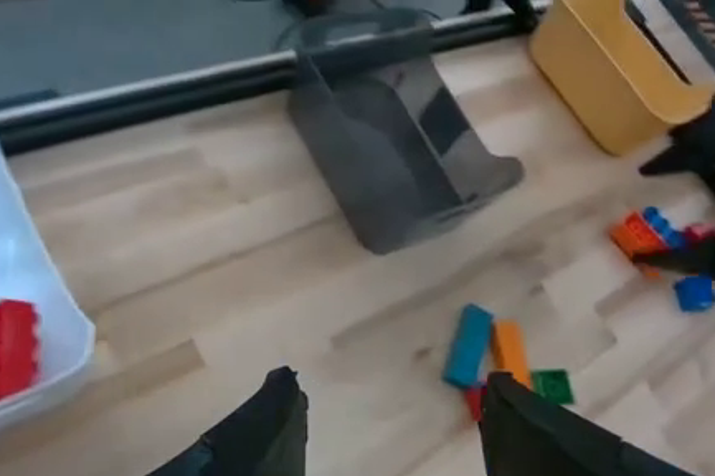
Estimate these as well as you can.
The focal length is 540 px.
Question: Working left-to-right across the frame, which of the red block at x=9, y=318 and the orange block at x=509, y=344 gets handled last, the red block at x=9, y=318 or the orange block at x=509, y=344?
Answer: the orange block

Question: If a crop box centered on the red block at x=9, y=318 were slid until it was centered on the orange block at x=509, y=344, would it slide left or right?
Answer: right

